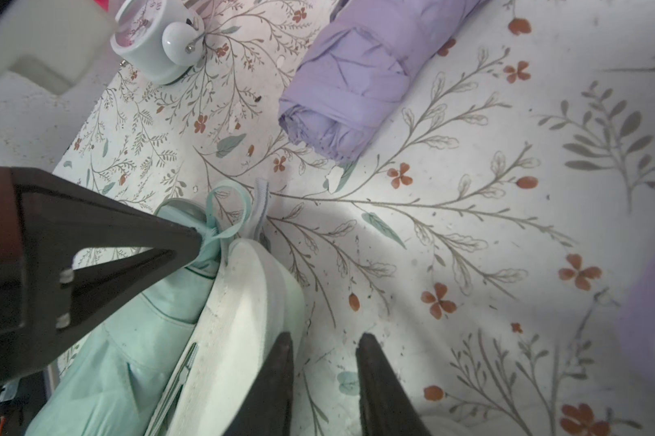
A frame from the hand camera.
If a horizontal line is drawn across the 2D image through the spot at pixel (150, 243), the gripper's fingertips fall below it.
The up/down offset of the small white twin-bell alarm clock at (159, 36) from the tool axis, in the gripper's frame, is 10 cm up.
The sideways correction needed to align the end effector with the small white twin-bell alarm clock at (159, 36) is 16 cm to the left.
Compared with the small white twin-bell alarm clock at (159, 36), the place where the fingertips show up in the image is lower.
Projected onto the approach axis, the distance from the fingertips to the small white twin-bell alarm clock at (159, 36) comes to 23 cm.
